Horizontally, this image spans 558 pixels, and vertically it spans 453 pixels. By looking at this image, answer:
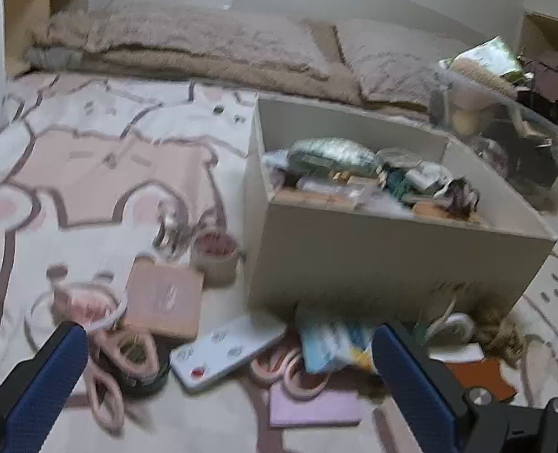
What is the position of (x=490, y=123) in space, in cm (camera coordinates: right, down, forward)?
(44.4, -20.7, 58.2)

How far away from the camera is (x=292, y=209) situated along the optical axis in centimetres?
21.4

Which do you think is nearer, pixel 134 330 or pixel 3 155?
pixel 134 330

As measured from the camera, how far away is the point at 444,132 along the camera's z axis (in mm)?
672

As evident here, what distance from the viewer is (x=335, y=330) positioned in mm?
246

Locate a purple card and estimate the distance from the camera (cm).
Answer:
[314,410], 21.0 cm

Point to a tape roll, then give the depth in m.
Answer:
(215,255), 0.296 m

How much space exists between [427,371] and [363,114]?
1.366 ft

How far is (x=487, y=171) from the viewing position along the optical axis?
387 mm

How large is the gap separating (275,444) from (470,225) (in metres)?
0.21

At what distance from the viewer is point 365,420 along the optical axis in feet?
0.69

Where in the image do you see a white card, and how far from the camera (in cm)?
(228, 349), 22.8 cm

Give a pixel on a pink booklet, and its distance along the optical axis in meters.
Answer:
[164,299], 0.253 meters

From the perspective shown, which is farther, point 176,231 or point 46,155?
point 46,155

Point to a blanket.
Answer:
(209, 41)

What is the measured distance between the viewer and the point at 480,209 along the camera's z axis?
1.307 ft

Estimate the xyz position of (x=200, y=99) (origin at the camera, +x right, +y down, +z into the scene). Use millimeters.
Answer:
(-161, -273, 679)

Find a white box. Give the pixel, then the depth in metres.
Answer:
(386, 257), 0.245 metres

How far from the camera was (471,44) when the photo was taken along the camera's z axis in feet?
4.09

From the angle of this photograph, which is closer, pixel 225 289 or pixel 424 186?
pixel 225 289

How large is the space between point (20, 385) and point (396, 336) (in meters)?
0.11

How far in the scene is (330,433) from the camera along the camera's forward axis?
20.0 centimetres

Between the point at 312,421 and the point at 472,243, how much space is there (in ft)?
0.60
